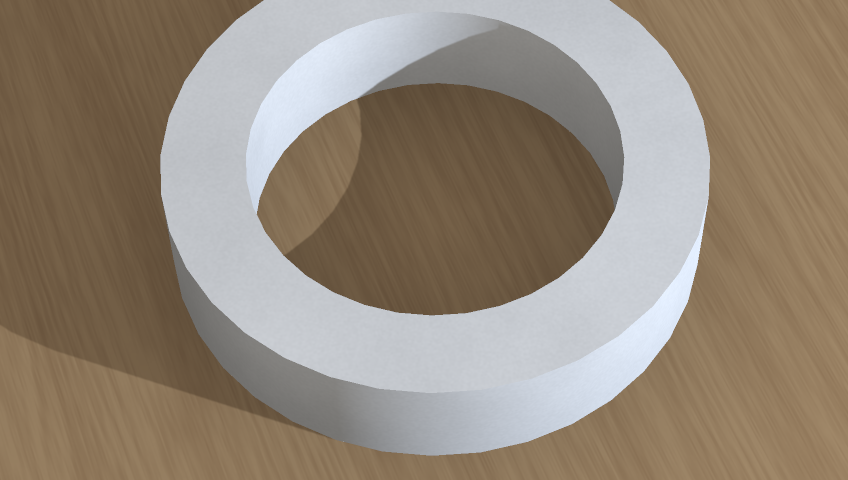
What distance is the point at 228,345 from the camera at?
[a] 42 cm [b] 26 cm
a

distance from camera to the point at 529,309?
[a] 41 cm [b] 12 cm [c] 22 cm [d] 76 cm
a

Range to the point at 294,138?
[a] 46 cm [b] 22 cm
a

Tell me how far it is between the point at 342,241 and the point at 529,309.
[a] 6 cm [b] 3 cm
a

